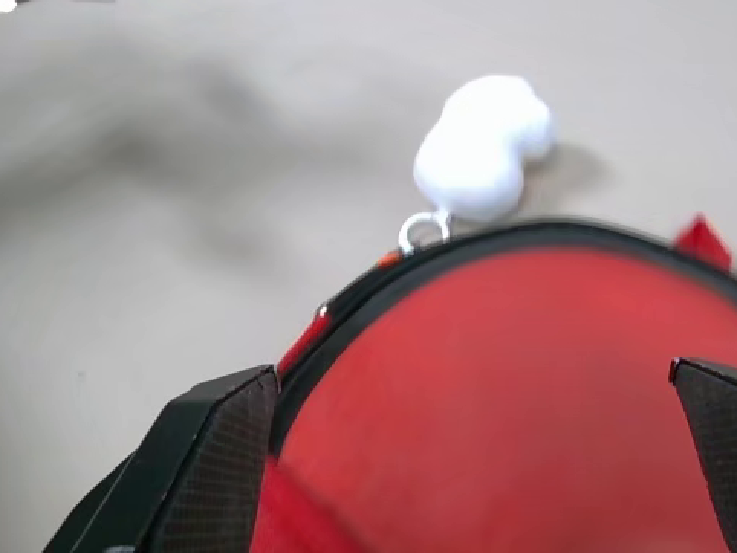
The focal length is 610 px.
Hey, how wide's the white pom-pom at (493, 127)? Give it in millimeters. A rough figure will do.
39
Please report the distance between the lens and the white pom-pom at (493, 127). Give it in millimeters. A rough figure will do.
245
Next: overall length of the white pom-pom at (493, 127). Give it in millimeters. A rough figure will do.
66
